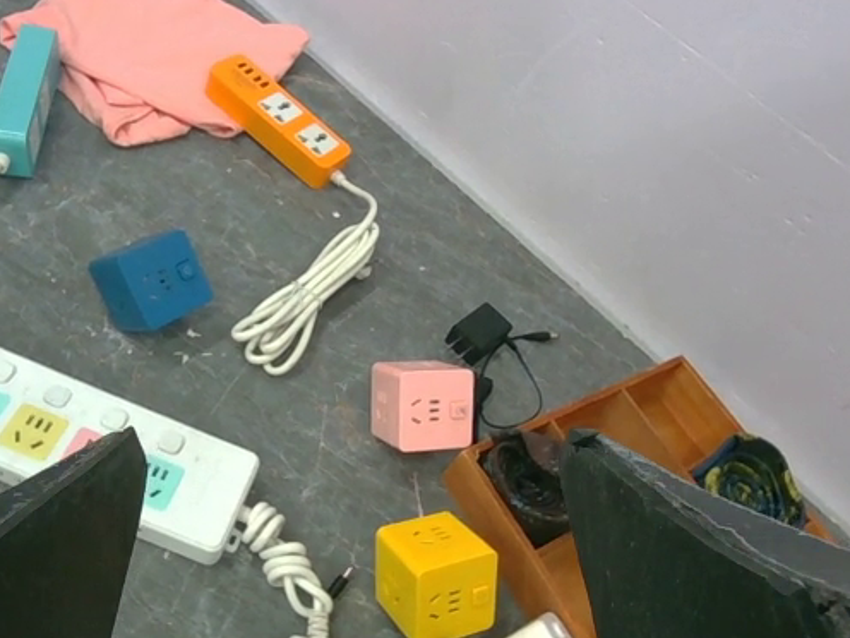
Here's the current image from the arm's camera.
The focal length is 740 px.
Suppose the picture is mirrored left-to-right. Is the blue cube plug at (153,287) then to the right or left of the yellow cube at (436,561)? Right
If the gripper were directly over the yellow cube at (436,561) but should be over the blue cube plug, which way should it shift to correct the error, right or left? Left
